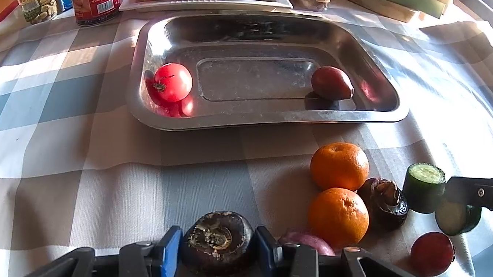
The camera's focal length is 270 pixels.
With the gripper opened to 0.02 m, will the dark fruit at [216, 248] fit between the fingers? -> no
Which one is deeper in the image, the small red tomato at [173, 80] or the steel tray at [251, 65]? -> the steel tray
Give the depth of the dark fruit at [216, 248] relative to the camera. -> 0.131 m
